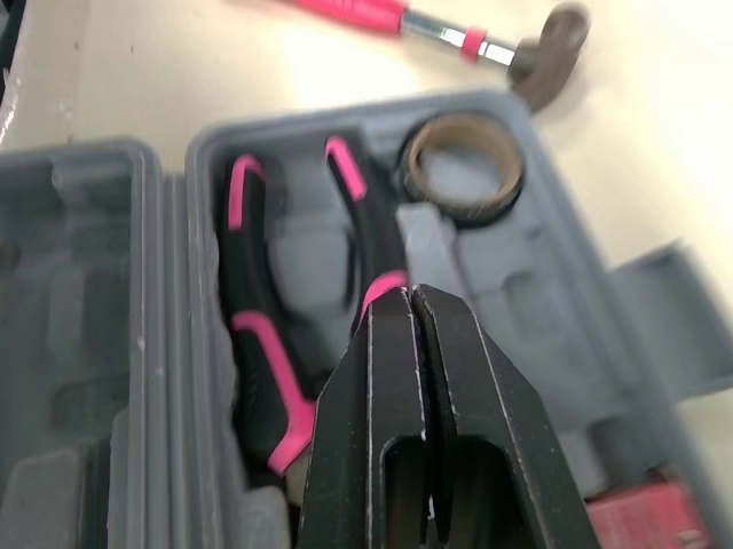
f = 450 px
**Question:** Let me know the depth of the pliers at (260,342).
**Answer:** 12.0 cm

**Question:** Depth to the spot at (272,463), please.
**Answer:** 10.8 cm

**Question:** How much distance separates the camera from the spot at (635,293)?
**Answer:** 13.1 cm

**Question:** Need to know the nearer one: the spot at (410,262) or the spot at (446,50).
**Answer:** the spot at (410,262)

